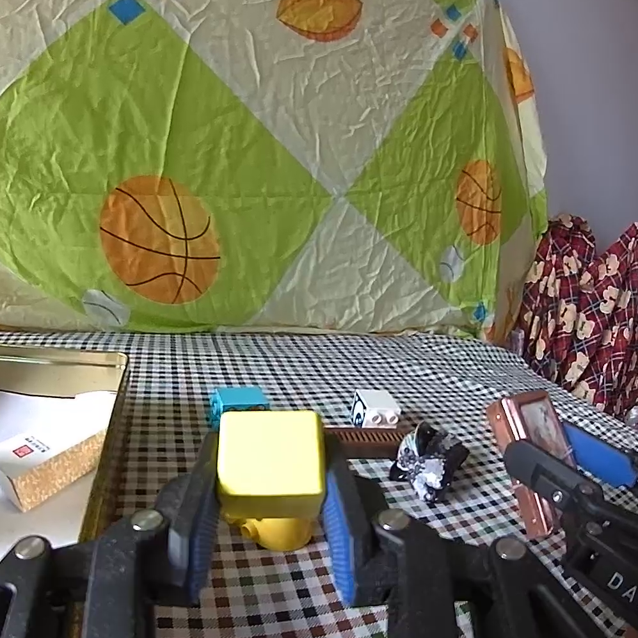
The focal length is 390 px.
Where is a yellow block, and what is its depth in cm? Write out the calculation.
Position in the image: (269, 454)
Edge pixels: (217, 464), (324, 464)
Span in the image = 324 - 217 = 107 px
Real span: about 2.8 cm
Depth = focal length * real span / span in the image = 390 * 2.8 / 107 = 10.2 cm
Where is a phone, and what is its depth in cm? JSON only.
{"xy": [528, 416], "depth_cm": 16.1}
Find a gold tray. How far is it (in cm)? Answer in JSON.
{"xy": [91, 370], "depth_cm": 29.9}
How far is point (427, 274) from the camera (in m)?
0.613
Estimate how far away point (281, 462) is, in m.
0.099
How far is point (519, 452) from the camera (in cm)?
14.6
